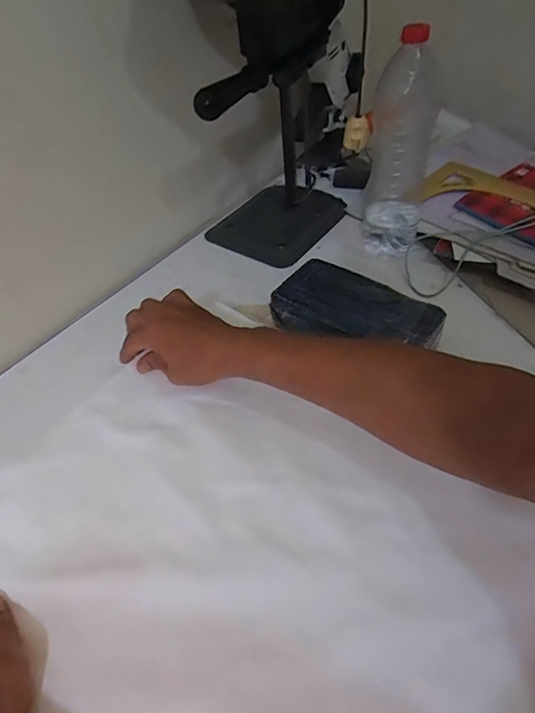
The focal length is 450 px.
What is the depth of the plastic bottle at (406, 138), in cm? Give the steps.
Opposite edges: (423, 22), (378, 253)
Real span: about 33.6 cm
Span in pixels = sqrt((423 - 378)^2 + (253 - 22)^2) = 235 px
Distance from the camera = focal length * real span / span in pixels = 450 * 33.6 / 235 = 64.3 cm
